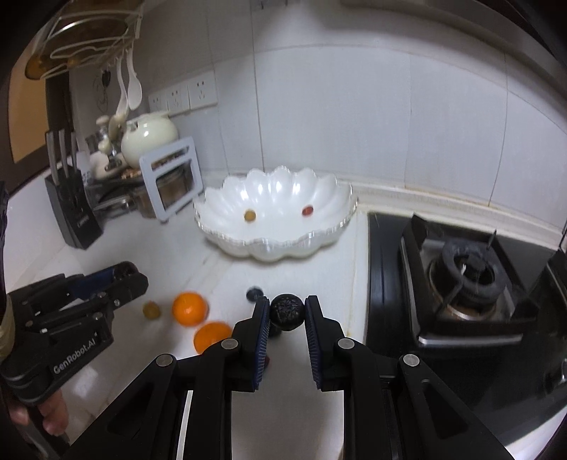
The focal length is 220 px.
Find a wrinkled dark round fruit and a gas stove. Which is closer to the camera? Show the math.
Wrinkled dark round fruit: at (286, 309), depth ~ 11.8 cm
Gas stove: at (469, 300), depth ~ 19.1 cm
Depths: 11.8 < 19.1
Closer to the camera: wrinkled dark round fruit
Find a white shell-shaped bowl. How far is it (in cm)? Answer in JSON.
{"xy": [278, 195], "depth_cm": 47.2}
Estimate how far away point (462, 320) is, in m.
0.16
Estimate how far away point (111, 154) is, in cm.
42.2
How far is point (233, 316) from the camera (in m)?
0.26
